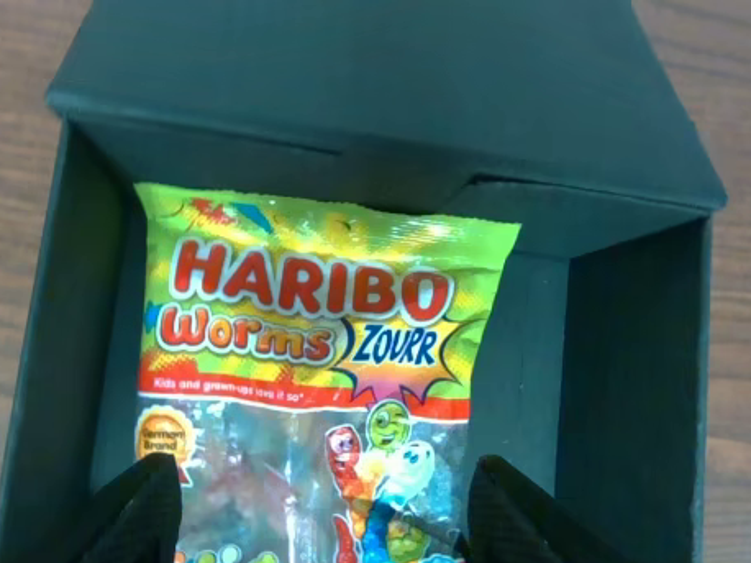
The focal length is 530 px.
From the fingertips, how far forward (along the gripper axis) is the Haribo bag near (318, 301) in cm?
around 10.8 centimetres
